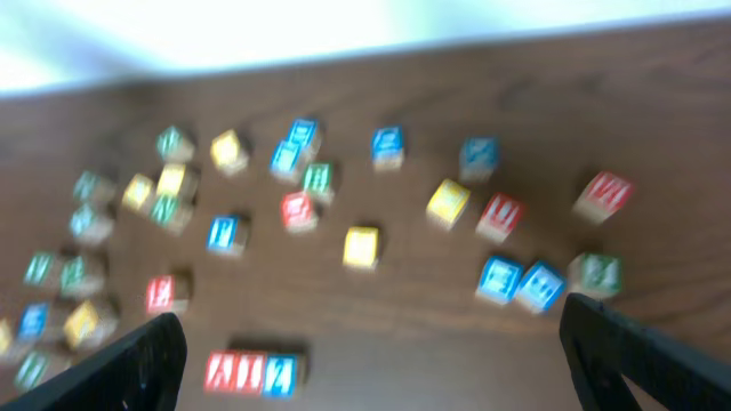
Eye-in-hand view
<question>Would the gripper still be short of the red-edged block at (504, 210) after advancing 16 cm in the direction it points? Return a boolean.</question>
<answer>true</answer>
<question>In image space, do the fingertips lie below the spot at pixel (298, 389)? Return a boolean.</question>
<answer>false</answer>
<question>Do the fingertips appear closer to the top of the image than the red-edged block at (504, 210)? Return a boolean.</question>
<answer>false</answer>
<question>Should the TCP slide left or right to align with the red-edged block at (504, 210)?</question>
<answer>right</answer>
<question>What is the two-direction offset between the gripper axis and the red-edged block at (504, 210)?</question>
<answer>13.6 cm right; 8.3 cm down</answer>
